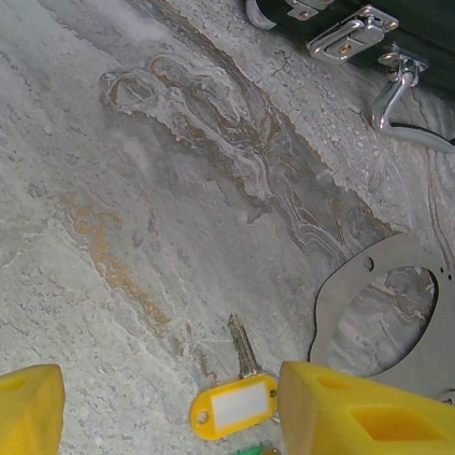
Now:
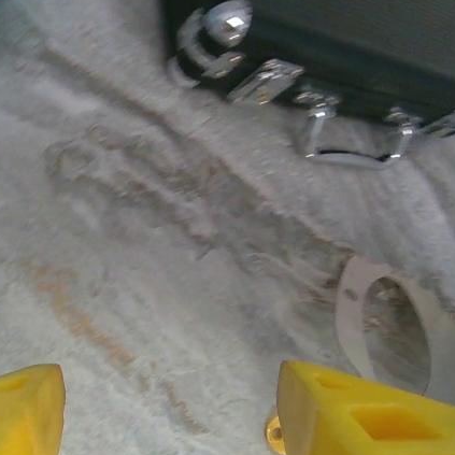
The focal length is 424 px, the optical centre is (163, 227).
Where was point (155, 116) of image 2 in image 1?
[222, 57]
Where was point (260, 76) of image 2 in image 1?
[350, 25]
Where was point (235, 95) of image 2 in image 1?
[316, 44]
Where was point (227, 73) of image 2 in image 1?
[314, 16]
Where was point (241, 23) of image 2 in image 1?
out of view
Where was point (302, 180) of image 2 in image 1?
[367, 152]
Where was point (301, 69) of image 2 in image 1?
[396, 22]
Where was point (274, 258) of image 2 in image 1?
[327, 233]
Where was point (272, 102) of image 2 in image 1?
[351, 60]
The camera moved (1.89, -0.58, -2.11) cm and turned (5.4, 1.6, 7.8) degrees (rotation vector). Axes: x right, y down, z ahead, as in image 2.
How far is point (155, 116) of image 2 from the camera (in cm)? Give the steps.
In image 1: (222, 57)
Lens distortion: small
With the camera's turn undone = (222, 57) rotated by (-5.4, -1.6, -7.8) degrees = (188, 97)
Parallax in x = 188 - 155 = 33 px
Pixels from centre = 188 - 163 = 25 px
Depth = (focal length × move right - pixels from centre × move ahead) / parallax = (424 × 1.89 - 25 × (-2.11)) / 33 = (801.36 - (-52.75)) / 33 = 854.11 / 33 = 25.9 cm
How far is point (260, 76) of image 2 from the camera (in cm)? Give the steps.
In image 1: (350, 25)
Lens distortion: small
With the camera's turn undone = (350, 25) rotated by (-5.4, -1.6, -7.8) degrees = (304, 53)
Parallax in x = 304 - 260 = 44 px
Pixels from centre = 304 - 163 = 141 px
Depth = (focal length × move right - pixels from centre × move ahead) / parallax = (424 × 1.89 - 141 × (-2.11)) / 44 = (801.36 - (-297.51)) / 44 = 1098.87 / 44 = 25.0 cm
